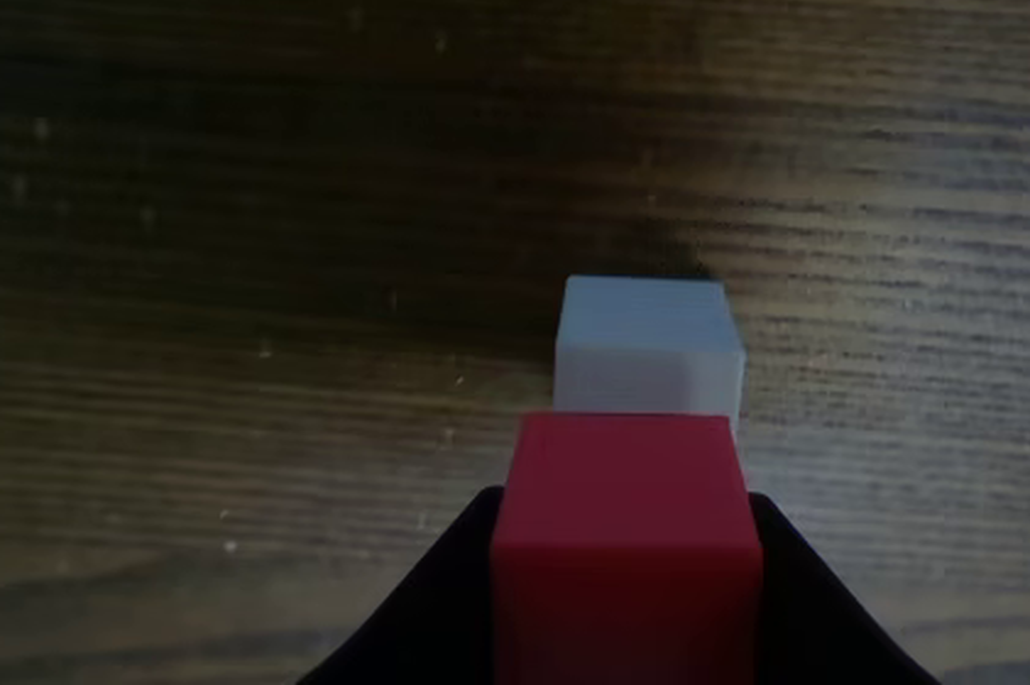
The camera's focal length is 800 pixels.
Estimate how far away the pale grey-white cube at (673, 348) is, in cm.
11.1
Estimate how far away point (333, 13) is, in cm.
12.0
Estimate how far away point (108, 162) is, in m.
0.126
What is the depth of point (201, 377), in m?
0.137
